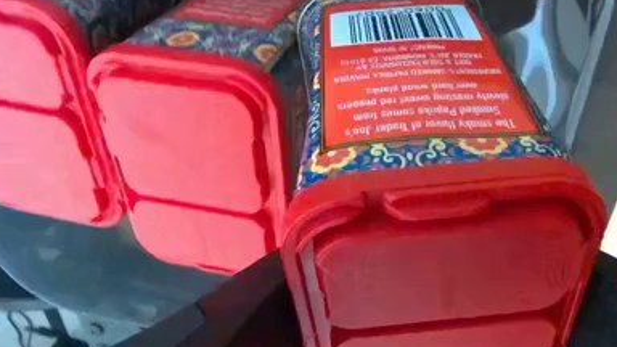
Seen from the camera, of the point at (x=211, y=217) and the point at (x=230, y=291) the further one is the point at (x=211, y=217).
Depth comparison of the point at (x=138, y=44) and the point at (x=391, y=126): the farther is the point at (x=138, y=44).
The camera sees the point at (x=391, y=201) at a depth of 66 mm.
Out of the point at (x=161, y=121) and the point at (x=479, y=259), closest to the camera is the point at (x=479, y=259).
